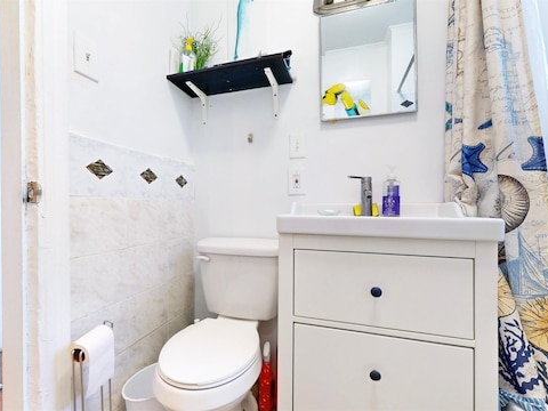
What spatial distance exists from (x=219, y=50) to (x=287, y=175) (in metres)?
0.75

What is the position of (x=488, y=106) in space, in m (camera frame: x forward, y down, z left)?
(1.10, -0.37, -0.79)

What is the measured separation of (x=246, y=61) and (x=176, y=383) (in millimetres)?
1184

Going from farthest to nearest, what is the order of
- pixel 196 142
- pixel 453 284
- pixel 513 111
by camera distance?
pixel 196 142 → pixel 513 111 → pixel 453 284

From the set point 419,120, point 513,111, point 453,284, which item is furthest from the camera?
point 419,120

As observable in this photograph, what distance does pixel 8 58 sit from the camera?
69 centimetres

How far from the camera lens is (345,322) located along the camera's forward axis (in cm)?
89

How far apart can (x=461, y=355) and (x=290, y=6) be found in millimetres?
1555

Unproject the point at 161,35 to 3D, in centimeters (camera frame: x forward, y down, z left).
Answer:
(124, -78, 52)

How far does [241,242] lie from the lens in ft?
4.08

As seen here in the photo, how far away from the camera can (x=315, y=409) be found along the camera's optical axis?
90 centimetres

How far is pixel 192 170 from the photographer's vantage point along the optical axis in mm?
1442

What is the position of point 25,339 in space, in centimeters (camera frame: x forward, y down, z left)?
(70, 37, 68)

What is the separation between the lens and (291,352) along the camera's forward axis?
93 centimetres

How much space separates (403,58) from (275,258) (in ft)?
3.34

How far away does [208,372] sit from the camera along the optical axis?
0.79 metres

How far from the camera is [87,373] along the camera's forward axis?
2.51 ft

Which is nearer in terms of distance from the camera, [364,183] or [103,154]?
[103,154]

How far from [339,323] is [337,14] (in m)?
1.32

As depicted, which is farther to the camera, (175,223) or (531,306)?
(175,223)

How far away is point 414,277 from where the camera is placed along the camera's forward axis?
849 millimetres

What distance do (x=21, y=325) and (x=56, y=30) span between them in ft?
2.74

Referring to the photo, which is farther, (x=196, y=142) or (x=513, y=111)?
(x=196, y=142)
